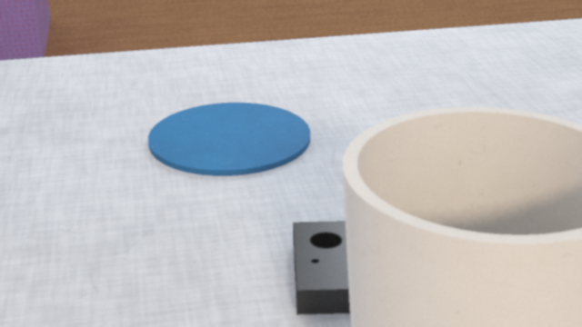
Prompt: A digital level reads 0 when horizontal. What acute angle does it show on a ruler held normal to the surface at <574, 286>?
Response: 3°

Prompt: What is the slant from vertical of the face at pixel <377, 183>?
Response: 3°

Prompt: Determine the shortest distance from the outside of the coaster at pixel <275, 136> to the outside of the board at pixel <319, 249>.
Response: 3.2 inches

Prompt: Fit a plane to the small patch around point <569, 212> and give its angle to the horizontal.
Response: 87°

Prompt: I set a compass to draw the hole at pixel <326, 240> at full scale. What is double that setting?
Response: 0.6 inches

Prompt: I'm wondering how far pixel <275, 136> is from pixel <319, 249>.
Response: 5.9 inches

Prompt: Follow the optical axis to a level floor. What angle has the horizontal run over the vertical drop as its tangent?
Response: 64°

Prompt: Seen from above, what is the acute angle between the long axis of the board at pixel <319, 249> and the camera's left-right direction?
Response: 89°

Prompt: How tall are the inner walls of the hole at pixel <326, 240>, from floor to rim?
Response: 0.3 inches

